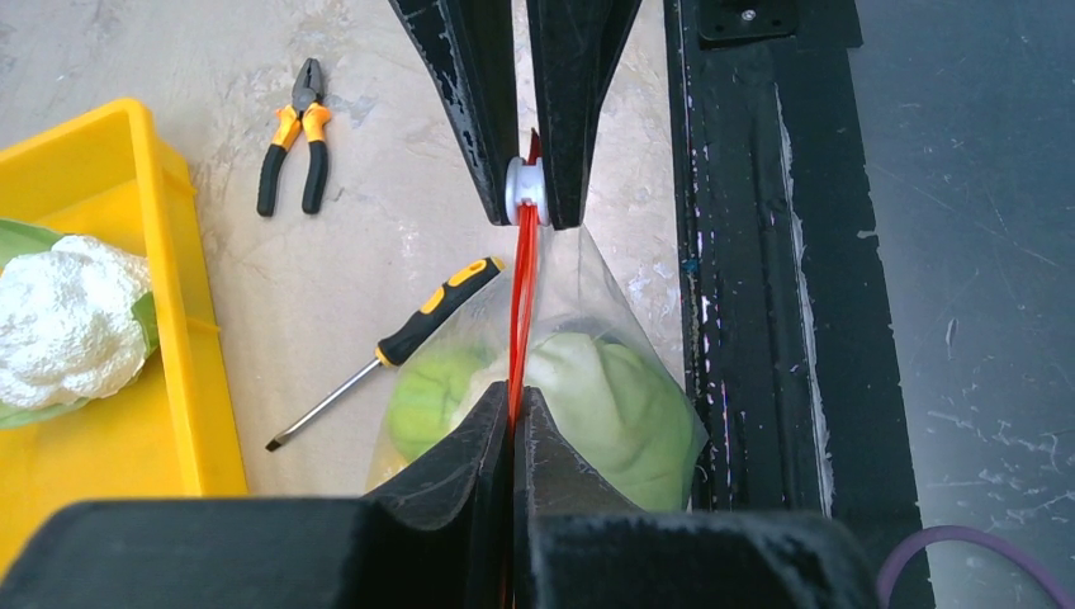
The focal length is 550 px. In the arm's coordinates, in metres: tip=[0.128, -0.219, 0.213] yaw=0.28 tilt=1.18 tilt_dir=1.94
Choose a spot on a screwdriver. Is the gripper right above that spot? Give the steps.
Screwdriver: pixel (393, 348)
Where the gripper would land: (593, 452)
Gap right in the picture ~ -0.128 m
Gap up in the picture ~ 0.065 m
Picture right, in the arm's axes = (cos(yaw), sin(yaw)) = (cos(0.28), sin(0.28)) = (0.961, 0.276)
Picture up, in the arm's axes = (-sin(yaw), cos(yaw)) = (-0.276, 0.961)
Move = gap right * picture right + gap up * picture up = -0.128 * (0.961, 0.276) + 0.065 * (-0.276, 0.961) = (-0.141, 0.027) m
New position = tip + move = (0.128, -0.219) + (-0.141, 0.027) = (-0.013, -0.192) m
Length of the move = sqrt((-0.141)**2 + 0.027**2) = 0.144 m
Lined up (within 0.02 m)? 0.144 >= 0.02, so no
